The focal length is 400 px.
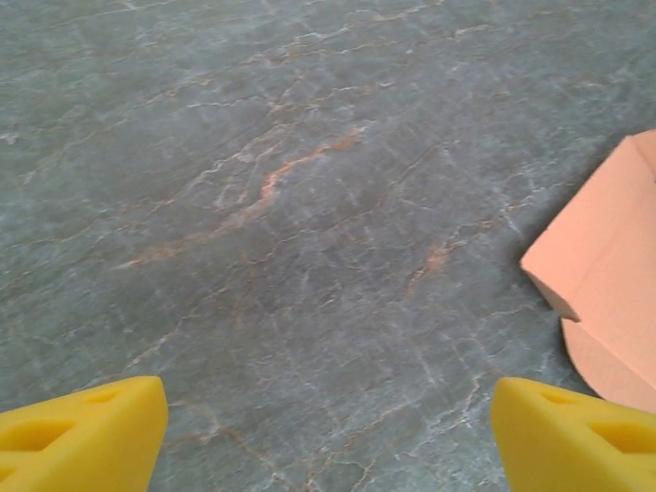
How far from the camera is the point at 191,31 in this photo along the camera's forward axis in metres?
0.30

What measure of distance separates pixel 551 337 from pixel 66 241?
0.29m

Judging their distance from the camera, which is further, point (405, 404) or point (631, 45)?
point (631, 45)

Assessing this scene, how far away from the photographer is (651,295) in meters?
0.26

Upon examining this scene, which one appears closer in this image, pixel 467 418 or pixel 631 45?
pixel 467 418

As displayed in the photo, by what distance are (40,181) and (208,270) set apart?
0.12m

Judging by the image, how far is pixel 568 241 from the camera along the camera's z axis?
253 mm

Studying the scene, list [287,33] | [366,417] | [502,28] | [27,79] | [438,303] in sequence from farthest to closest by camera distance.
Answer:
[502,28] → [287,33] → [27,79] → [438,303] → [366,417]

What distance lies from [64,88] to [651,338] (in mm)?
409

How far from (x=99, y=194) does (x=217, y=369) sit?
12.8cm

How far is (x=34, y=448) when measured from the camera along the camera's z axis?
0.237 ft

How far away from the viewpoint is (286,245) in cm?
24.1

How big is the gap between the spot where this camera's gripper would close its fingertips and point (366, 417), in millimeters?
128

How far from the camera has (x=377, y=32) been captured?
0.32m

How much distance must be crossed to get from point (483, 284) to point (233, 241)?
0.503ft

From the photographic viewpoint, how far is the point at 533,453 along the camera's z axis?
0.250 feet

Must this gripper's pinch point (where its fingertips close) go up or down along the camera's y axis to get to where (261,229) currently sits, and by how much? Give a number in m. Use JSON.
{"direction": "up", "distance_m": 0.045}

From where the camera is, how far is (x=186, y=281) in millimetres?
226

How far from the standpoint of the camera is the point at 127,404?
78 millimetres

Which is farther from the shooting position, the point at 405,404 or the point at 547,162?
the point at 547,162

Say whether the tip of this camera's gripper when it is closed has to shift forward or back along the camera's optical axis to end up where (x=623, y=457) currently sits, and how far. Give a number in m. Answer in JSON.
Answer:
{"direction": "back", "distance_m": 0.035}

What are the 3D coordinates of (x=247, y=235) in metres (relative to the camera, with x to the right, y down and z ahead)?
(-0.045, -0.007, 0.241)

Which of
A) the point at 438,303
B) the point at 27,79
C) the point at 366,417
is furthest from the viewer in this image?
the point at 27,79

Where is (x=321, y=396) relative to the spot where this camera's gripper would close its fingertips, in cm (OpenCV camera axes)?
(-0.2, 4.3, 11.6)

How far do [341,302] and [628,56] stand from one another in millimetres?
342

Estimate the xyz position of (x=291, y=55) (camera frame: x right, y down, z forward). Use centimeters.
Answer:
(-2.4, -14.4, 30.3)

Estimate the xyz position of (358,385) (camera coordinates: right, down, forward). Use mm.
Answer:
(19, 74, 214)
